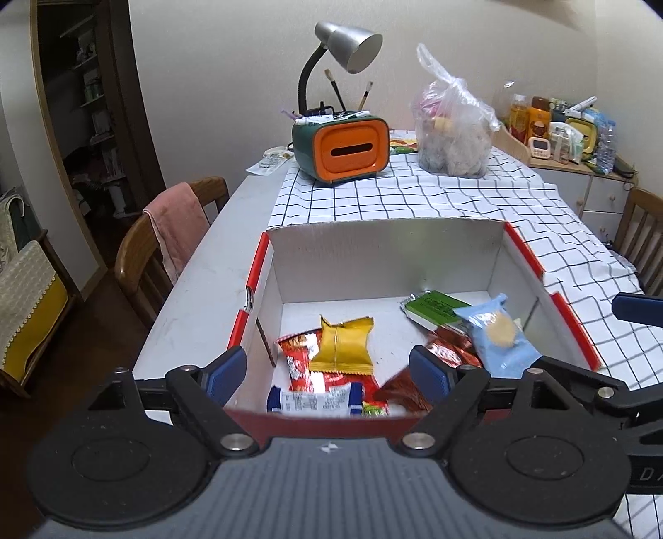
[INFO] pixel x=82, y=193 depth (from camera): 94.4 inches
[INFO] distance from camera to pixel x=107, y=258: 77.5 inches
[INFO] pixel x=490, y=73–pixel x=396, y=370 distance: 42.3 inches
